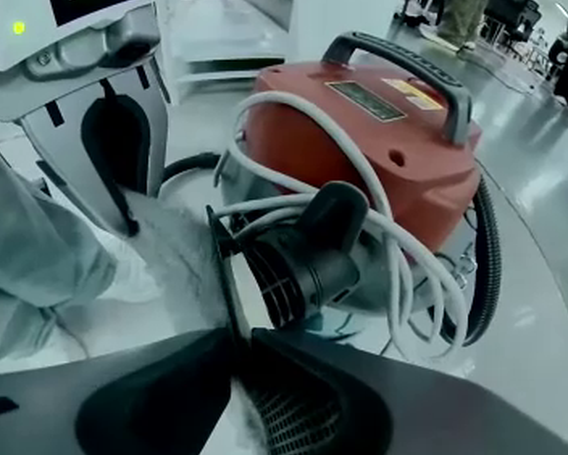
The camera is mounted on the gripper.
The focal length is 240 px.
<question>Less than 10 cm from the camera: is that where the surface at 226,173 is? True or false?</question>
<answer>False</answer>
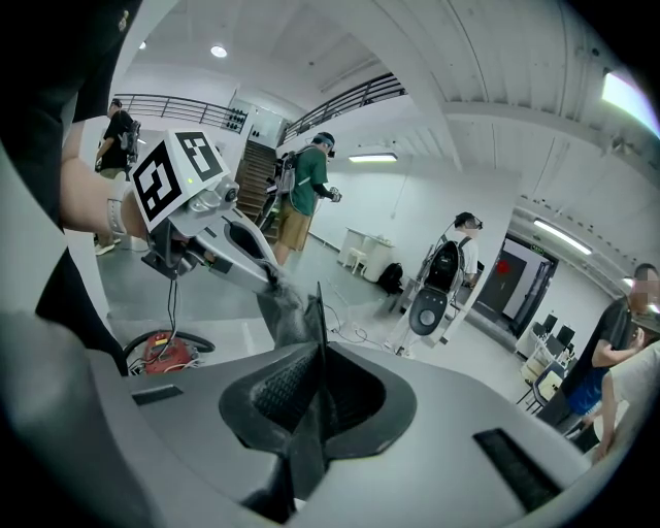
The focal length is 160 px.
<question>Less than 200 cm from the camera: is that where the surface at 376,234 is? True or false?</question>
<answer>False</answer>
